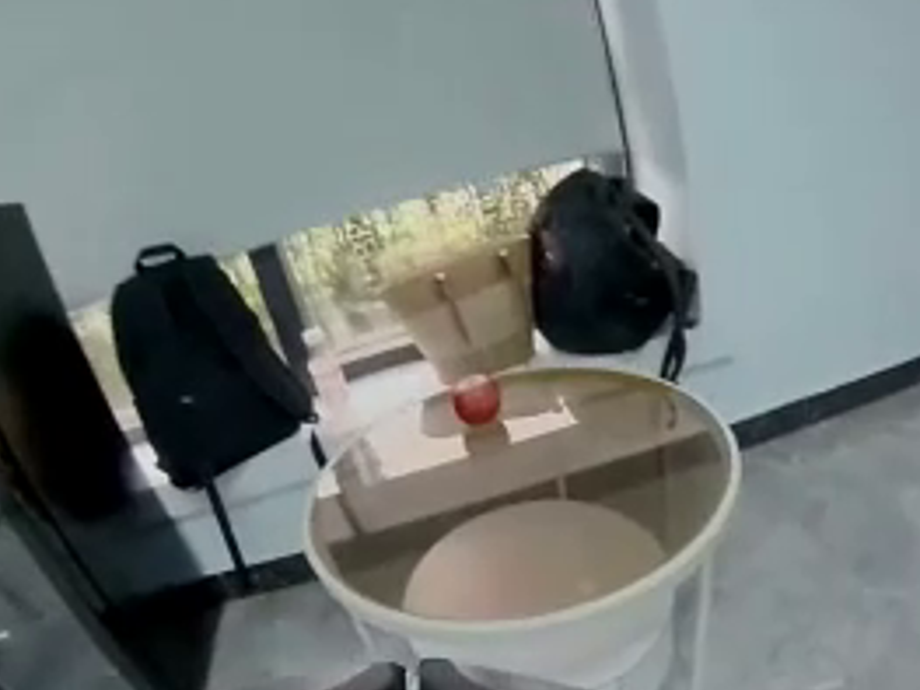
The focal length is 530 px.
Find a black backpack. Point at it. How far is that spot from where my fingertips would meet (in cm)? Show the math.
Where the fingertips would meet: at (377, 650), depth ≈ 10.7 cm
Black backpack: at (215, 394), depth ≈ 108.8 cm
Ahead = object depth - fingertip depth = 108.8 - 10.7 = 98.1 cm
Right of the fingertips ≈ -40.7 cm
Down from the fingertips ≈ -6.7 cm
Distance = √(ahead² + right² + down²) = √(98.1² + (-40.7)² + (-6.7)²) = 106.4 cm
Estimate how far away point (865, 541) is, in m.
0.908
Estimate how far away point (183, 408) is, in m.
1.055
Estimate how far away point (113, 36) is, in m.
0.953
